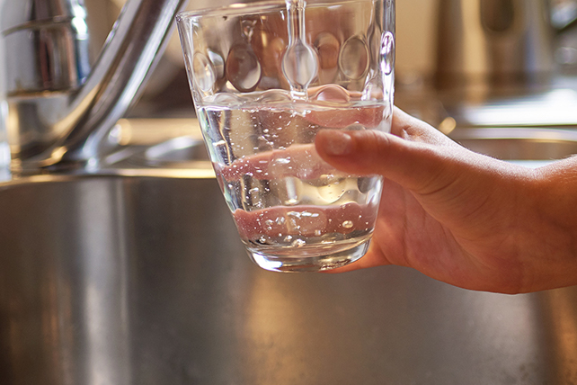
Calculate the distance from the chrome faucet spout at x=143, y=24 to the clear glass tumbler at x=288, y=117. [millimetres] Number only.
144

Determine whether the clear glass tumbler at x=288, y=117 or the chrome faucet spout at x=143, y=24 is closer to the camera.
clear glass tumbler

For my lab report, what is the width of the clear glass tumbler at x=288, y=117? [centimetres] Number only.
7.4

